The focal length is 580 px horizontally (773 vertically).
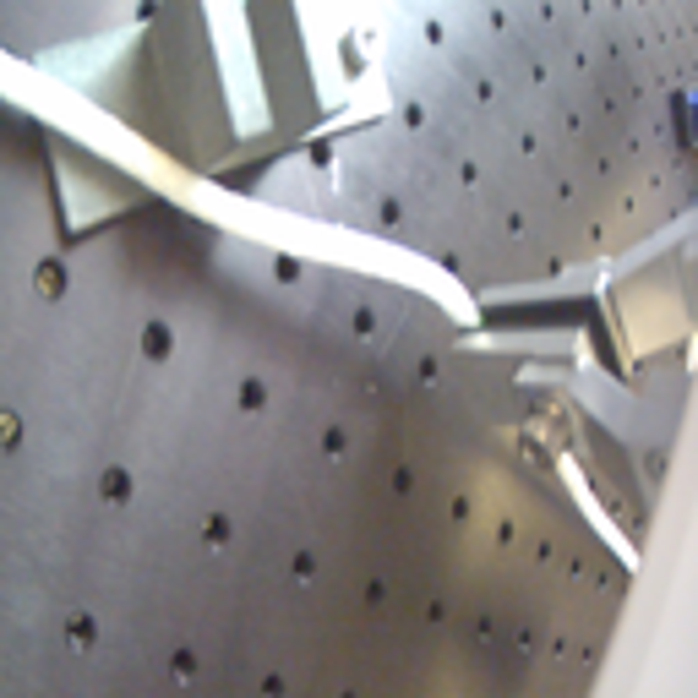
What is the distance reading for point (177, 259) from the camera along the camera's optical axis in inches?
4.57

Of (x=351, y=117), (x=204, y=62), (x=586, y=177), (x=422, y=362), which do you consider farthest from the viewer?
(x=586, y=177)

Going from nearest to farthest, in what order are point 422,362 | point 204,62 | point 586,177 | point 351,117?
point 204,62 < point 351,117 < point 422,362 < point 586,177

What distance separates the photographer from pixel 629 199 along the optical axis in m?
0.234

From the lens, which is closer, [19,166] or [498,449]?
[19,166]

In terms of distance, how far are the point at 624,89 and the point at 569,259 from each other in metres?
0.084

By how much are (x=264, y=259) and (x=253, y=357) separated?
0.66 inches

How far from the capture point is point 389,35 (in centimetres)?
15.0

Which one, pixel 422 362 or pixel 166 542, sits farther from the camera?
pixel 422 362

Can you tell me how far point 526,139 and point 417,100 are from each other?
0.179 feet

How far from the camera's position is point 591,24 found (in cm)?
21.7

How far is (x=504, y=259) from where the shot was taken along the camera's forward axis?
0.585 feet

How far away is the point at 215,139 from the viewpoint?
0.326ft

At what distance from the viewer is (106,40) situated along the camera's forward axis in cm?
10.2

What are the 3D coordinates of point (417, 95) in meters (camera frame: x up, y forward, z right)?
(0.055, 0.156, 0.018)

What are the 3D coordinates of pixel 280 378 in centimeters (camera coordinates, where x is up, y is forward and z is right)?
(-0.4, 13.1, -1.7)

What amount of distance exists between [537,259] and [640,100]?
115 millimetres

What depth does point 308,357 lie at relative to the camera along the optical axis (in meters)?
0.135

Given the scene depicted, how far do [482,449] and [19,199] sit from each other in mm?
136

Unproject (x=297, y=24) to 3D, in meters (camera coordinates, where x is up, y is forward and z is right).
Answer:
(0.047, 0.102, -0.011)

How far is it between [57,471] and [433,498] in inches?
3.96

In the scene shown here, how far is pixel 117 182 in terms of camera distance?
0.343ft

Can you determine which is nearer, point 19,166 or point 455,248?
point 19,166
